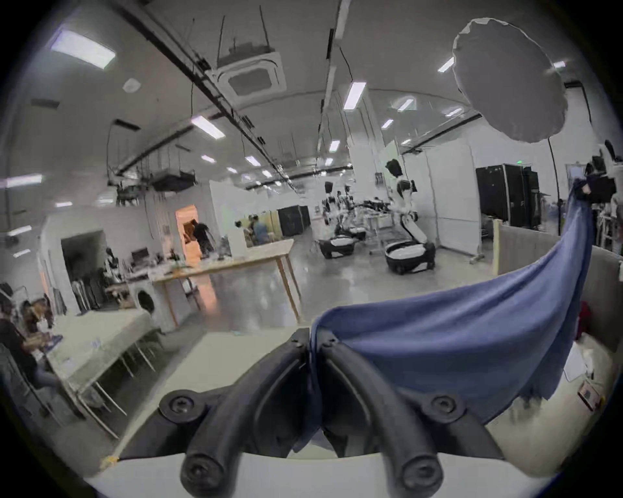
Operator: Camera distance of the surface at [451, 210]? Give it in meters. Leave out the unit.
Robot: 2.40
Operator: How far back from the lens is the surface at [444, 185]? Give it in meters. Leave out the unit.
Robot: 2.41
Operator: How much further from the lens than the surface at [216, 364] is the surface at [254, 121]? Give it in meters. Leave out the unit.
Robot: 5.14
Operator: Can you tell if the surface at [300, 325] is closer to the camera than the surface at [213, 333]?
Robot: no
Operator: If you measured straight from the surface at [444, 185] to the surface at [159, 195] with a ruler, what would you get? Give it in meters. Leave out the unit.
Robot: 8.99
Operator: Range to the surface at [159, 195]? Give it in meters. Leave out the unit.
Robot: 5.58
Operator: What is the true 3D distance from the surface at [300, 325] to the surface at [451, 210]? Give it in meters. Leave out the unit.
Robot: 2.84
